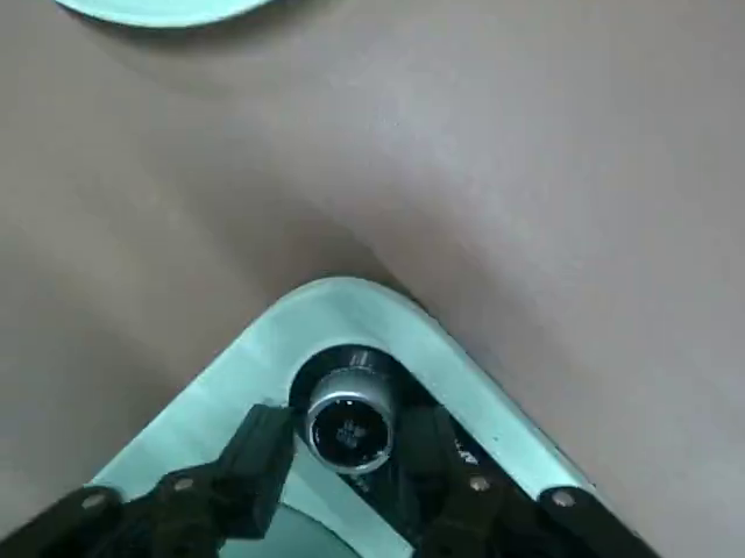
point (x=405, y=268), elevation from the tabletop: 0 mm
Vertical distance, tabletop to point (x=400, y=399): 59 mm
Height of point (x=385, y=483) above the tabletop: 58 mm
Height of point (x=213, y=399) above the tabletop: 55 mm
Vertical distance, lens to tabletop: 217 mm
